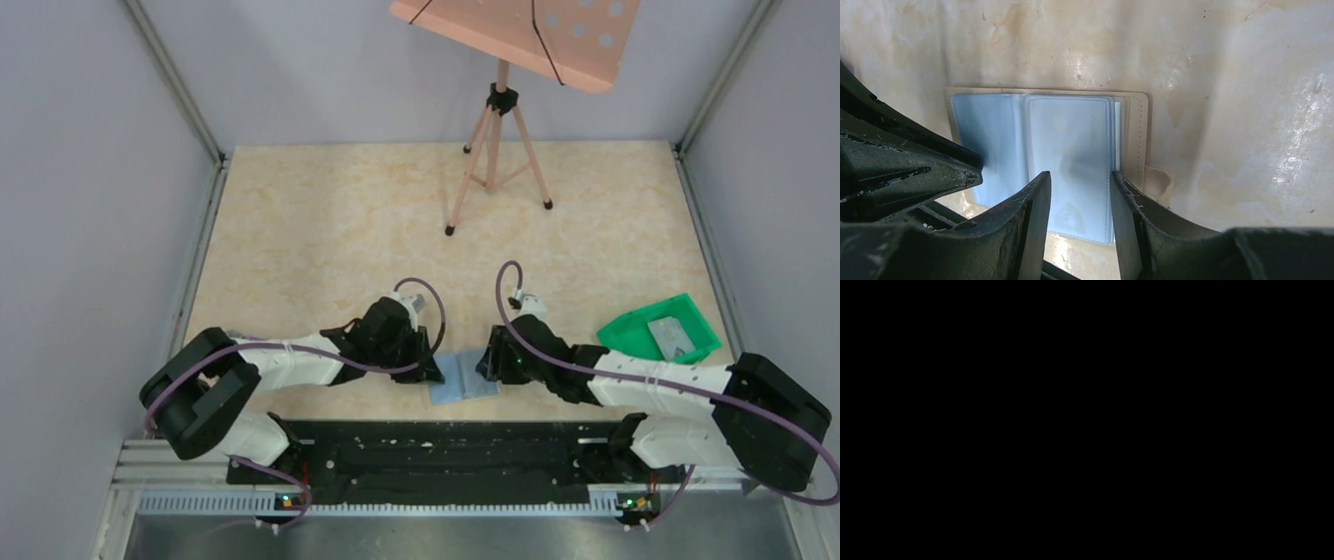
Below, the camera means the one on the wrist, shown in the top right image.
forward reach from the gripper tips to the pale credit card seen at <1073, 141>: 2 cm
